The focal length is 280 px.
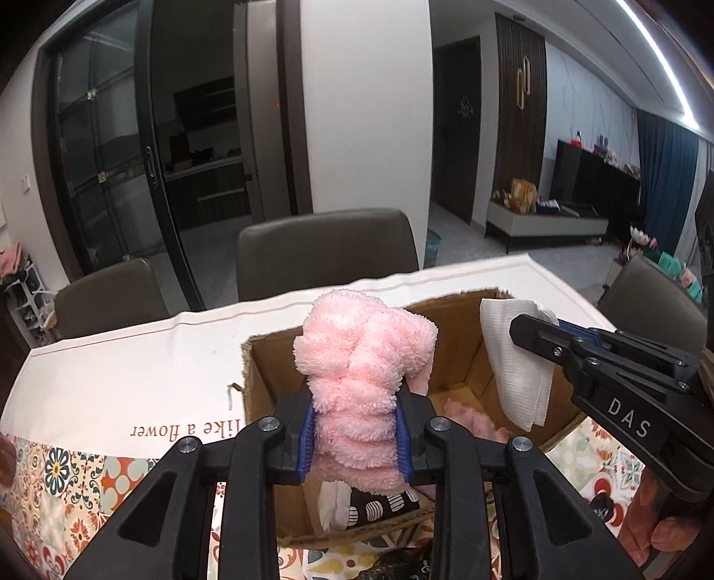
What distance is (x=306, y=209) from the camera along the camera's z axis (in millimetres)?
1204

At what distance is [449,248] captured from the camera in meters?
2.240

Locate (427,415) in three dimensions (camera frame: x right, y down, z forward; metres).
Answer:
(0.024, 0.037, 0.082)

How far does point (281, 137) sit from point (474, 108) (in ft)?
7.165

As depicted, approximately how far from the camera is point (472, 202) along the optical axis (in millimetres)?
2547

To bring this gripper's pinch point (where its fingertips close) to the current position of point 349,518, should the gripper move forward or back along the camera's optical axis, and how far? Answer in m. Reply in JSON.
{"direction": "forward", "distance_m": 0.061}

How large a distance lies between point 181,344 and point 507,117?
8.881 ft

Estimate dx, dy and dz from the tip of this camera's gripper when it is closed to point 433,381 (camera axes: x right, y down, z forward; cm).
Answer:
(9.1, 5.5, 16.6)

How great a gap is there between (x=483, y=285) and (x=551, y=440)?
0.431 meters

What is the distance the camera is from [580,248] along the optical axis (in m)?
2.348

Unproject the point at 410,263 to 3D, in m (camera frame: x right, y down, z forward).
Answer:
(0.120, -0.085, 0.571)

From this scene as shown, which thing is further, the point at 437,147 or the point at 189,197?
the point at 437,147

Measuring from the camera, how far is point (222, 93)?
2159mm

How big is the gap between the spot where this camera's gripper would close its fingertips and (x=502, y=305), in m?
0.097

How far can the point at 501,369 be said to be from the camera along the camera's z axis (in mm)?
153

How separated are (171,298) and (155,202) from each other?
0.629 metres

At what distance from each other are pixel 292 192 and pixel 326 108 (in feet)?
1.392

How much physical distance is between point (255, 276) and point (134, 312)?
294 mm

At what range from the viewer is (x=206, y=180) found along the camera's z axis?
2581 millimetres

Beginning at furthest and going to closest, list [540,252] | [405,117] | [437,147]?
[437,147]
[540,252]
[405,117]

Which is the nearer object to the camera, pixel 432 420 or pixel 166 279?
pixel 432 420

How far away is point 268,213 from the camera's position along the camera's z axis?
1.395 m

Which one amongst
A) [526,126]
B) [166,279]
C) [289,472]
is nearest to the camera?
[289,472]

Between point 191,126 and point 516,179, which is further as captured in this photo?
point 191,126

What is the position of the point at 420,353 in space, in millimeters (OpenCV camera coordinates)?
(25, 19, 101)

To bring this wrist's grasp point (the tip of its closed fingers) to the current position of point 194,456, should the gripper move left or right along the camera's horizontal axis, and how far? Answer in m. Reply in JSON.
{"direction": "left", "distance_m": 0.045}

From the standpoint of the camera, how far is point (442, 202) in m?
3.161
